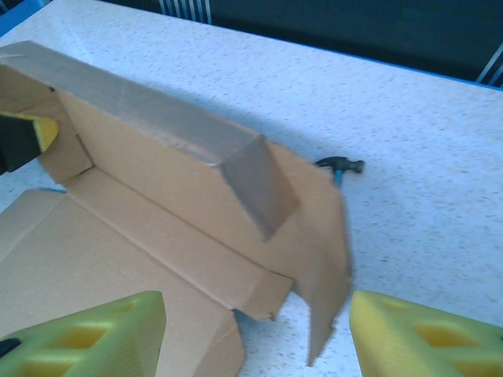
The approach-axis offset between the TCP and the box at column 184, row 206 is 20.8cm.
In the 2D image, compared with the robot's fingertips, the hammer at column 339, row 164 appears higher.
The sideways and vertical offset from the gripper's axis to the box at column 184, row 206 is 7.2cm to the left and 8.1cm down.
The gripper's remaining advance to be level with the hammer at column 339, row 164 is 30.4cm.
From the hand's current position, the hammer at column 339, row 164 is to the right.
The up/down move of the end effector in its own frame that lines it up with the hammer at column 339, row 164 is 7.2cm down.
